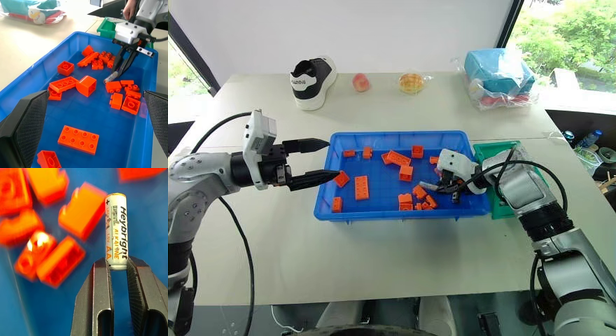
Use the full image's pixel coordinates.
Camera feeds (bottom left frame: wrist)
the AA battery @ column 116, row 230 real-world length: 5.0 centimeters
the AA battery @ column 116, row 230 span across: 1.3 centimeters
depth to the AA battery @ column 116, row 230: 9.9 centimeters
